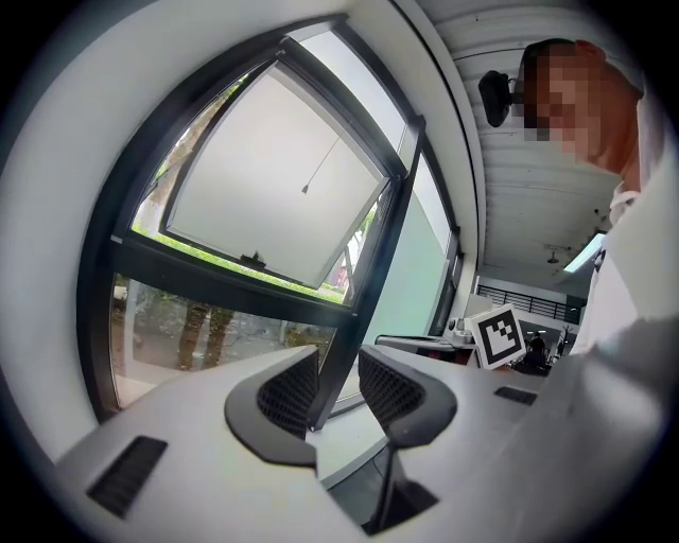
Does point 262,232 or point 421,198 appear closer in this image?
point 262,232

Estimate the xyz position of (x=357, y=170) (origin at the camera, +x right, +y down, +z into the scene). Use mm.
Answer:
(102, -521, 752)

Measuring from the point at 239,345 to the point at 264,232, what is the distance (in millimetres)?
510

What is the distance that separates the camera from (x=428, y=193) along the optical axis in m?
1.341

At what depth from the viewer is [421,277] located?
4.620 feet

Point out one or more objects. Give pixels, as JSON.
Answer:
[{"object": "cord", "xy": [303, 191]}]

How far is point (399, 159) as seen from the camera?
70.9 cm

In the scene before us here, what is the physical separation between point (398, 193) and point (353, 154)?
31.0 cm

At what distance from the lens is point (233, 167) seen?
48.3cm

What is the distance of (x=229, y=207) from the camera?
1.788ft

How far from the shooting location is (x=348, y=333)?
725 mm

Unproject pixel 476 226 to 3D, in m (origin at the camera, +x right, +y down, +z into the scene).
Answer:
(1.991, -0.621, 1.818)

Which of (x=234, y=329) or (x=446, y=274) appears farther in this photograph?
(x=446, y=274)

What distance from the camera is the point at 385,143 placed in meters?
0.623

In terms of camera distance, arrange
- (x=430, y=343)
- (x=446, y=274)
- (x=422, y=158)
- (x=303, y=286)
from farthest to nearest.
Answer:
1. (x=446, y=274)
2. (x=422, y=158)
3. (x=303, y=286)
4. (x=430, y=343)

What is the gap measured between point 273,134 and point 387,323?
1293 millimetres

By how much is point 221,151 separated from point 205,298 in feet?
1.733

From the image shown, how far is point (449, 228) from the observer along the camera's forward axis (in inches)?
80.57
